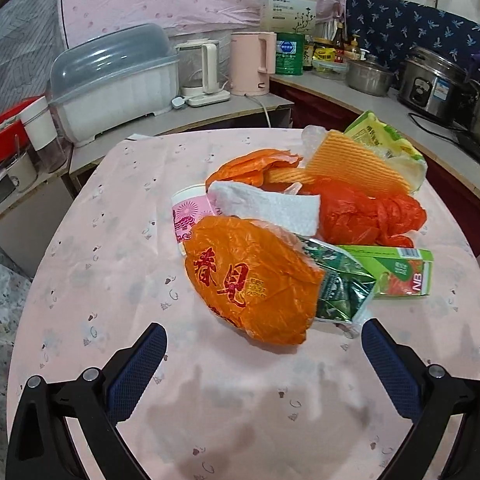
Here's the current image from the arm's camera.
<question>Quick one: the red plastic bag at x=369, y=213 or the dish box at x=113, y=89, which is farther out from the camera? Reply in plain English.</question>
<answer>Out of the dish box at x=113, y=89 and the red plastic bag at x=369, y=213, the one further from the camera is the dish box.</answer>
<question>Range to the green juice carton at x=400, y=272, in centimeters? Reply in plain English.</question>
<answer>In camera coordinates, the green juice carton at x=400, y=272 has a depth of 22.2 cm.</answer>
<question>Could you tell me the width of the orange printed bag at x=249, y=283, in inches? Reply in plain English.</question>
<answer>A grasp on the orange printed bag at x=249, y=283 requires a jaw opening of about 3.5 in.</answer>
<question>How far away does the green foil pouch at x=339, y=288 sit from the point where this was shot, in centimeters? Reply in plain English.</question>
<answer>Measured from the camera, the green foil pouch at x=339, y=288 is 19.0 cm away.</answer>
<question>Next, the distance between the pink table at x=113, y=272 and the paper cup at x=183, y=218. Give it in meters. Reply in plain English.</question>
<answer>The straight-line distance between the pink table at x=113, y=272 and the paper cup at x=183, y=218 is 0.110 m.</answer>
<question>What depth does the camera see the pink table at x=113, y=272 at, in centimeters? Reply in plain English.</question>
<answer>Seen from the camera, the pink table at x=113, y=272 lies at a depth of 24.7 cm.</answer>
